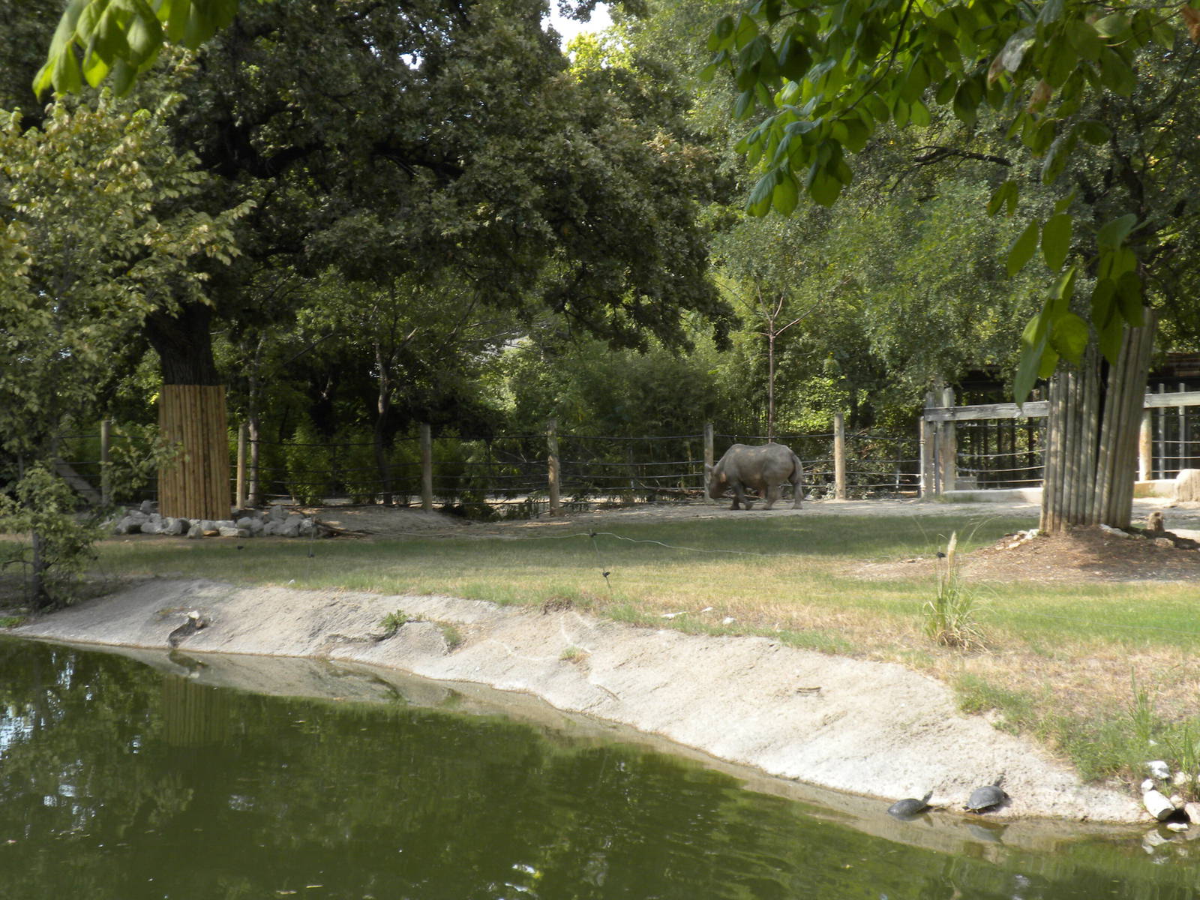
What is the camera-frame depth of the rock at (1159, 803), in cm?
1210.0
